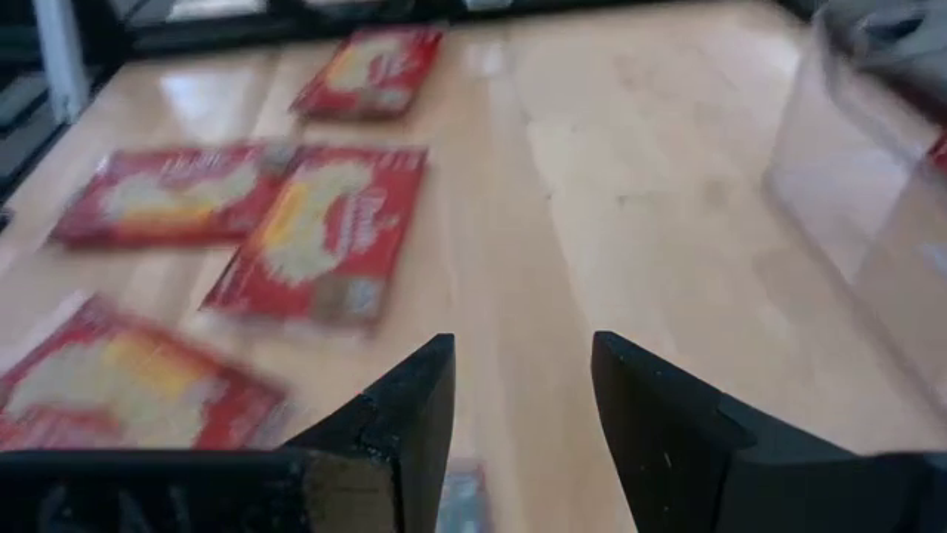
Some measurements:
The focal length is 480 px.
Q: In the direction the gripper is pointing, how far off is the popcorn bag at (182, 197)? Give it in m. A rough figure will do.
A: 0.24 m
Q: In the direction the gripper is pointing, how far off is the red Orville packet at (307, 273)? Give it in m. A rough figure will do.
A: 0.17 m
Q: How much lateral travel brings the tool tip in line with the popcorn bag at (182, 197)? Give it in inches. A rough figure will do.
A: 9 in to the left
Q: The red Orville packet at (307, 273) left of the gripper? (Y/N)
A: Y
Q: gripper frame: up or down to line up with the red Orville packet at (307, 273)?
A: down
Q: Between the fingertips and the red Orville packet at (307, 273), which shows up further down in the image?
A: the fingertips
